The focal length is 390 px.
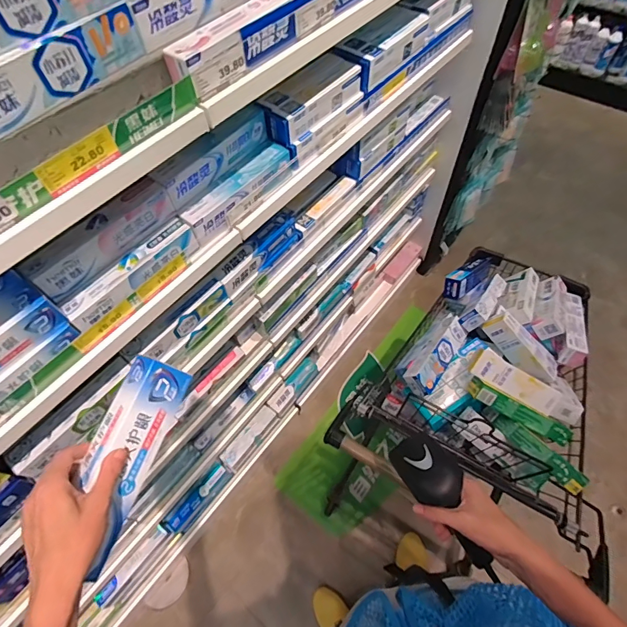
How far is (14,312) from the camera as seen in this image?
50.1 cm

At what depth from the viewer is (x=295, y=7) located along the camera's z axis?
21.58 inches

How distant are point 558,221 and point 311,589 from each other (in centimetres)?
196.8

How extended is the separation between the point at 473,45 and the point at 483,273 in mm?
625

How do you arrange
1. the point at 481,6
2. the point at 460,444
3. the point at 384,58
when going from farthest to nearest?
the point at 481,6 → the point at 460,444 → the point at 384,58

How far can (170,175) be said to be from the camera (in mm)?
611

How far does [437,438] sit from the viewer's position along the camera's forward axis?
0.901 m

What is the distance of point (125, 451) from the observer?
41.9 centimetres

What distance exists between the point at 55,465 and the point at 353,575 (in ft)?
3.992

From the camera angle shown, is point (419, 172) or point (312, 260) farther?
point (419, 172)

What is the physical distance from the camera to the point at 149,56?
48.1 cm

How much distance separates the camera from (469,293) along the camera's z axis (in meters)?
1.006

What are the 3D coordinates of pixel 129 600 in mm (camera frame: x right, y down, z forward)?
(-553, 865, 1167)

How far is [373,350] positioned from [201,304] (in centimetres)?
106.1

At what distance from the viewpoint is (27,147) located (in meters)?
0.426

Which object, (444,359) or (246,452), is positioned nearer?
(444,359)

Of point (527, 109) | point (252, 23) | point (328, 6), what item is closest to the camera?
point (252, 23)

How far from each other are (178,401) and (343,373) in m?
1.206

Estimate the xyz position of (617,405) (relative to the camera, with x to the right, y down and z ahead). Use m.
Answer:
(1.135, 0.345, 1.449)

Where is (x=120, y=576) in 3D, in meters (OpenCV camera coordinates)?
(-0.542, 0.741, 1.092)

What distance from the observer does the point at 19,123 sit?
0.411 metres

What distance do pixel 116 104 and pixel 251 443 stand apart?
1106 millimetres

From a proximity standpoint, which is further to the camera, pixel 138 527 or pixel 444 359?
pixel 138 527
